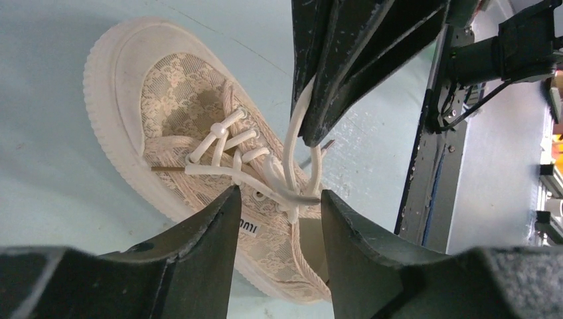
1. Relative to my gripper, is the shoe on the left or the right?
A: left B: right
A
2. From the fingertips, how far forward (along the gripper axis) is the shoe?
A: 3.8 centimetres B: 5.7 centimetres
A
